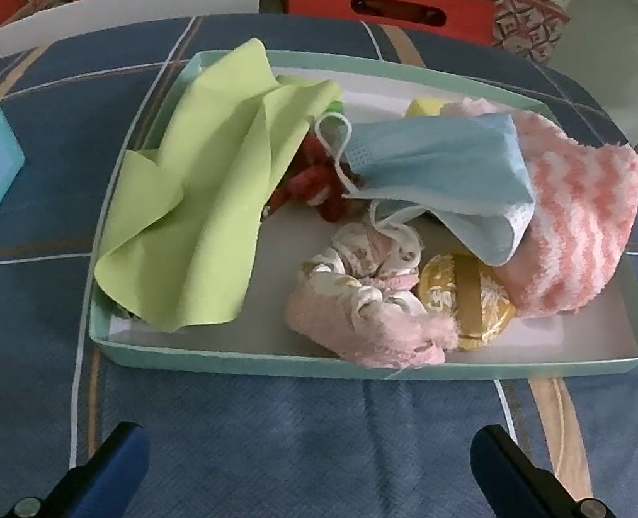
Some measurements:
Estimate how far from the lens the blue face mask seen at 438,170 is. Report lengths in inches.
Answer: Around 6.4 inches.
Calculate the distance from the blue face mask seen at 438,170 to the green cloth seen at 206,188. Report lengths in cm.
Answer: The distance is about 10.1 centimetres.
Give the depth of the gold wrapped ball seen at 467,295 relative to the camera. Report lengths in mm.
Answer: Approximately 178 millimetres.
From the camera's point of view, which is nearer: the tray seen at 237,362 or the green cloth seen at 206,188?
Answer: The tray, I think.
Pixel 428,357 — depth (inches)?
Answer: The depth is 5.4 inches.
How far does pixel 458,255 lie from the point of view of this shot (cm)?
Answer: 19.1 centimetres, roughly.
